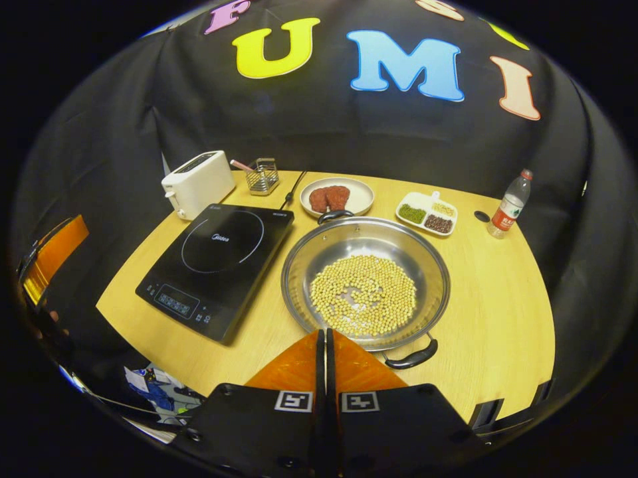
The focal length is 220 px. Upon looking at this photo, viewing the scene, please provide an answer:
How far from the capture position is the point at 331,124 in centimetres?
61.2

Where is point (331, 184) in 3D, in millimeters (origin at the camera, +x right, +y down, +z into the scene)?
(40, -195, 655)

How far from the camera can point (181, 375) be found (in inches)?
9.47

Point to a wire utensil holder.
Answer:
(262, 176)

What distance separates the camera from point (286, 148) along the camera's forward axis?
0.725 meters

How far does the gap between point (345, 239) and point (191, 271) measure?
1.035 ft

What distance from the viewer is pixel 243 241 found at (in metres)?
0.421

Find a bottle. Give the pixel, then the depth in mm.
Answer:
[508, 212], 383 mm

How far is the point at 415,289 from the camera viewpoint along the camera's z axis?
0.348 m

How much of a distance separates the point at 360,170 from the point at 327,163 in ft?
0.399

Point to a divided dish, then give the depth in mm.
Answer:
(426,214), 520 mm

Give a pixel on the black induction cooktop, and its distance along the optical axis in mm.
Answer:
[219, 259], 383 mm

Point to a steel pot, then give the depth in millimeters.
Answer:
(365, 249), 422 millimeters

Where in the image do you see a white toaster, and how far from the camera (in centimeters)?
(197, 182), 52.7 centimeters

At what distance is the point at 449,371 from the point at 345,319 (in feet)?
0.689

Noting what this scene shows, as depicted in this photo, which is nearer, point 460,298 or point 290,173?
point 460,298

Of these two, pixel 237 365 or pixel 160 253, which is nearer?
pixel 237 365

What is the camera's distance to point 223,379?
0.247 meters

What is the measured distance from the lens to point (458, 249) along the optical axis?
433 millimetres

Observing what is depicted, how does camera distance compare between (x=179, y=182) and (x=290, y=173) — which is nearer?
(x=179, y=182)

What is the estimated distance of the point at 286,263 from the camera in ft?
1.131

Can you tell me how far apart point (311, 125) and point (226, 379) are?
31.46 inches

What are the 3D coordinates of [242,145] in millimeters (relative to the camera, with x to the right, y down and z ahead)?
(-311, -429, 744)
